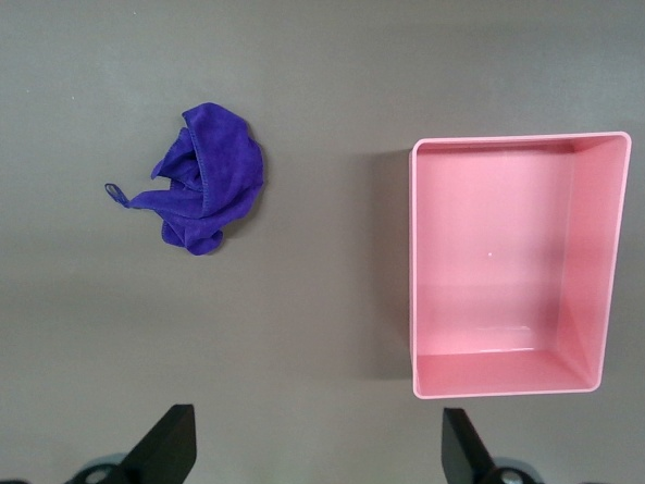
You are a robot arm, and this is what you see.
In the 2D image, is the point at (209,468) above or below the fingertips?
In the 2D image, the point at (209,468) is below the fingertips.

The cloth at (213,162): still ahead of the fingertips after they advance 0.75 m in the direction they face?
No

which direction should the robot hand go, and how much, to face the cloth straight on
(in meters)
The move is 0.15 m left and 0.14 m up.

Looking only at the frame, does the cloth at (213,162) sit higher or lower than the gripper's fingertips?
In the frame, the cloth at (213,162) appears higher than the gripper's fingertips.

